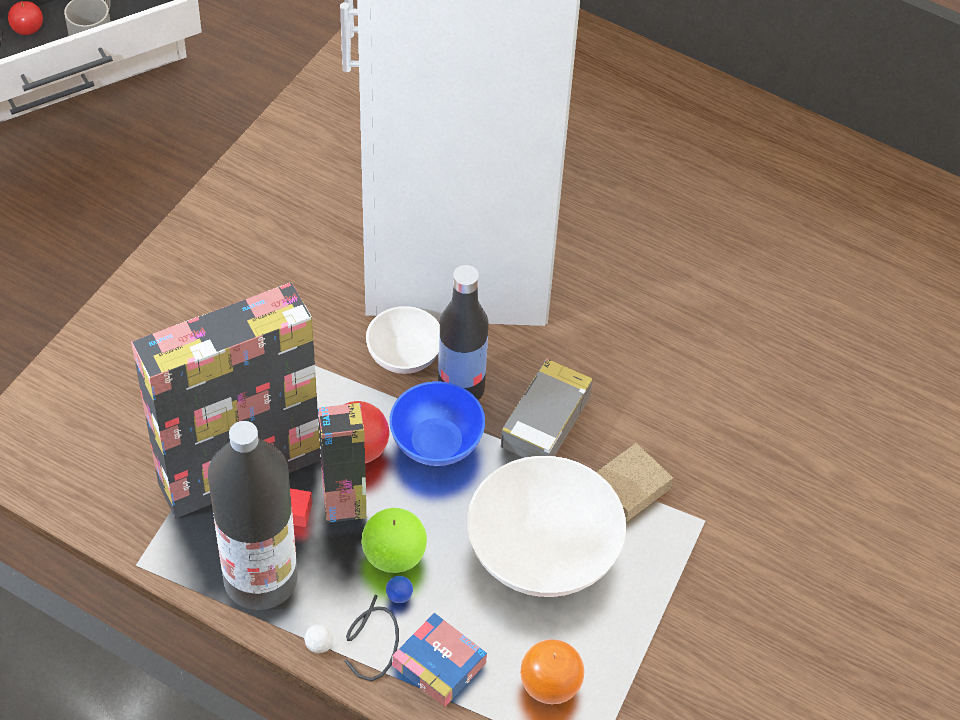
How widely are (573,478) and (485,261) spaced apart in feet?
0.979

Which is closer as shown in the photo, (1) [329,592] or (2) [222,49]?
(1) [329,592]

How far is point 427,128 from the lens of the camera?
2266 mm

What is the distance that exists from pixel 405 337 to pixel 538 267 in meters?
0.206

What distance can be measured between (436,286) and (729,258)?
418 mm

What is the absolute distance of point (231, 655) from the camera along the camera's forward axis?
3.152m

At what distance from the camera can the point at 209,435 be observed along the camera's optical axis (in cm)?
227.6

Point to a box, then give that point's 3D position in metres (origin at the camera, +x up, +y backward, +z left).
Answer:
(546, 411), at (-0.064, -2.436, -0.083)

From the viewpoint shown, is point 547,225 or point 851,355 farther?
point 851,355

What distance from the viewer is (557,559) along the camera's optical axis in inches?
92.82

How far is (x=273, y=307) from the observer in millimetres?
2198

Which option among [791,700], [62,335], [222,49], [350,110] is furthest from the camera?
[222,49]

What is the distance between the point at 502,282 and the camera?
2.497 meters

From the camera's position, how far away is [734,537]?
239.1 cm

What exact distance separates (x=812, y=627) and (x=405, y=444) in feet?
1.779

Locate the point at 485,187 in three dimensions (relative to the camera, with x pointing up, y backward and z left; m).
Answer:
(0.206, -2.348, -0.007)

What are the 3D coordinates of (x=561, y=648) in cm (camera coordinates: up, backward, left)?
(-32.6, -222.0, -9.2)

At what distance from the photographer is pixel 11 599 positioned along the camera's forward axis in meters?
1.748
